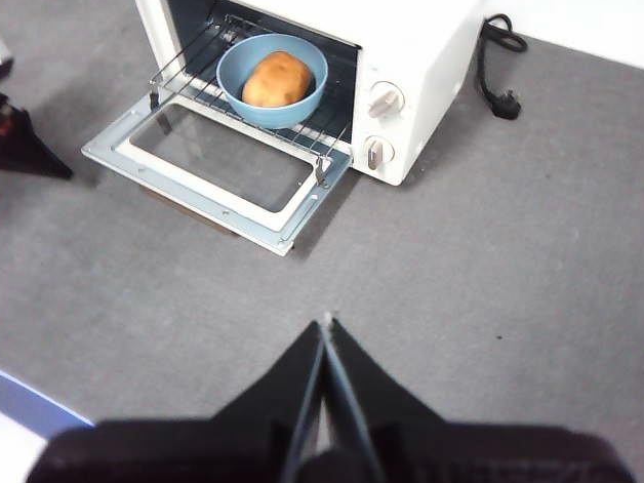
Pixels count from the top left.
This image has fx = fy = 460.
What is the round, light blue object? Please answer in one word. Bowl
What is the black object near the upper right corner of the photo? It is an electrical power cord with a plug at its end.
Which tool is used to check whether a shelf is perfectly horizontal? A spirit level
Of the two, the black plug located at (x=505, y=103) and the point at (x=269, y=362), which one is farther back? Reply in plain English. The black plug located at (x=505, y=103) is deeper.
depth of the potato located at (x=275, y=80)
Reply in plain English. That's 493mm.
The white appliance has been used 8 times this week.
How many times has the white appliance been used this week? The white appliance has been used 8 times this week.
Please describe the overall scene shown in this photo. A white toaster oven stands on a grey surface with its door open. On its wire rack is a blue bowl holding a yellowish-brown item that resembles a potato or a bread roll. A dark gripper is visible at the bottom of the view.
